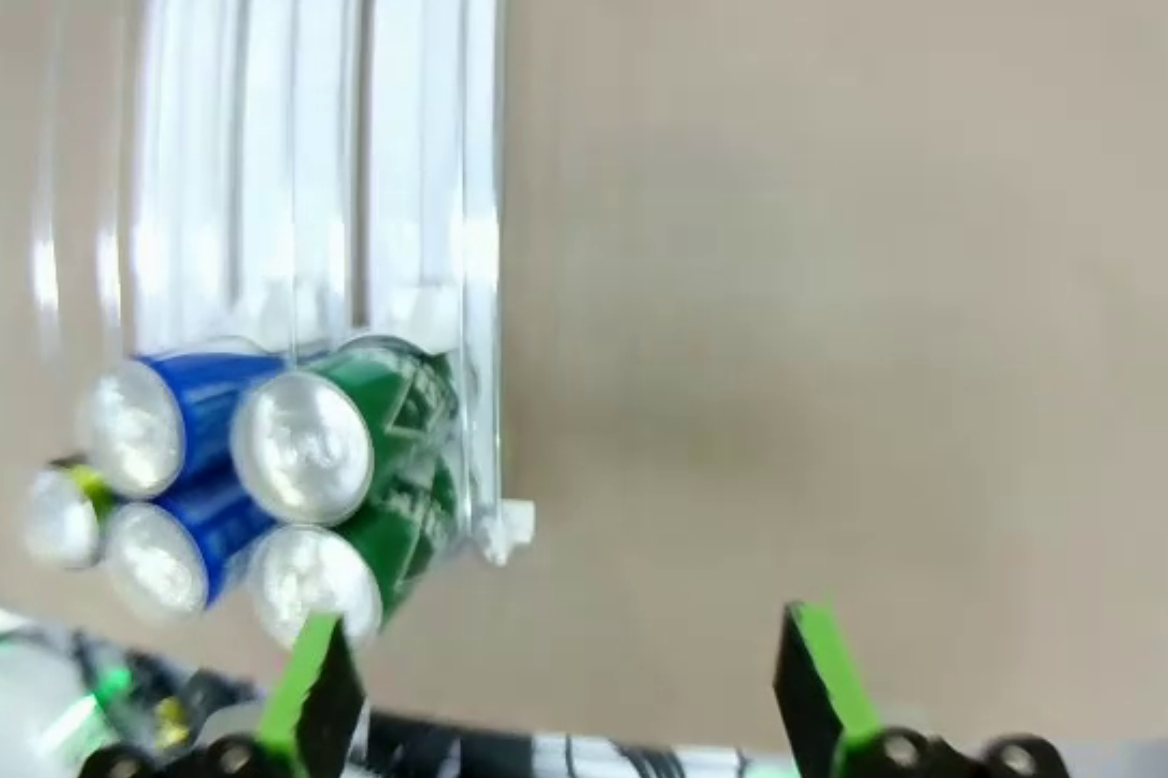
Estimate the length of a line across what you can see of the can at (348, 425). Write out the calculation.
Physical span: about 4.7 cm
Opposite edges: (302, 367), (388, 477)
Span in the image = sqrt((388 - 302)^2 + (477 - 367)^2) = 140 px
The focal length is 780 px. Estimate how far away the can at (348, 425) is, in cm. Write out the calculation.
Distance = focal length * physical span / span in the image = 780 * 4.7 / 140 = 26.2 cm
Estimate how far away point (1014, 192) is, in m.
0.326
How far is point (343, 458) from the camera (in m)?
0.245
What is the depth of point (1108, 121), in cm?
31.1
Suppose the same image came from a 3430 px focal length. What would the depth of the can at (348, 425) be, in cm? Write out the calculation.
Distance = focal length * physical span / span in the image = 3430 * 4.7 / 140 = 115.2 cm
